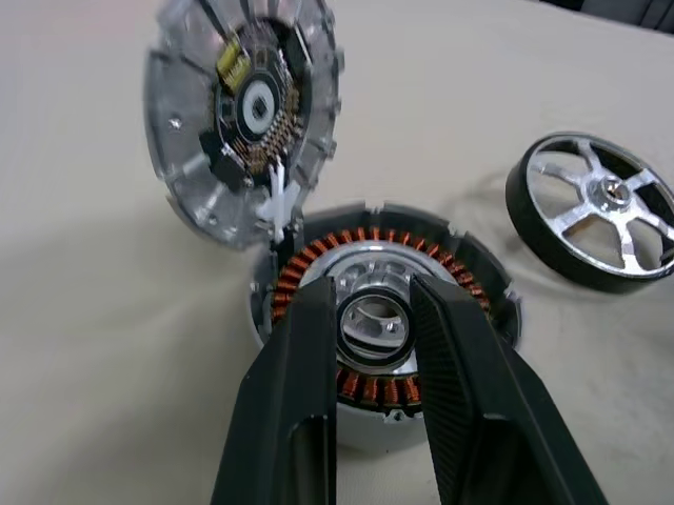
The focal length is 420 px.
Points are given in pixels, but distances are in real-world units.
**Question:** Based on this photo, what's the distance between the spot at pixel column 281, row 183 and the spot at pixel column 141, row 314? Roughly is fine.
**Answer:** 8 cm.

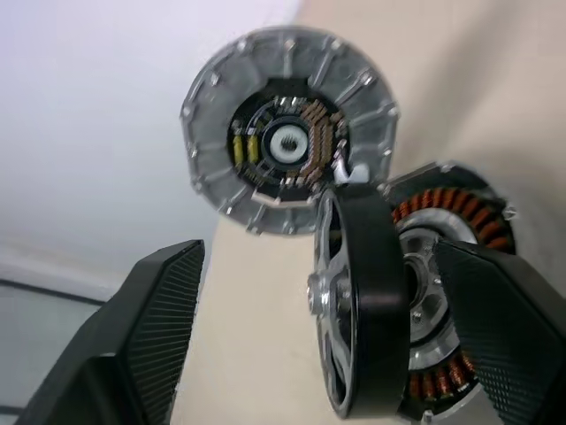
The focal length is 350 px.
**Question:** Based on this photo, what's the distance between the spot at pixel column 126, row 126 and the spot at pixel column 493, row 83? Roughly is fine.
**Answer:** 86 cm.

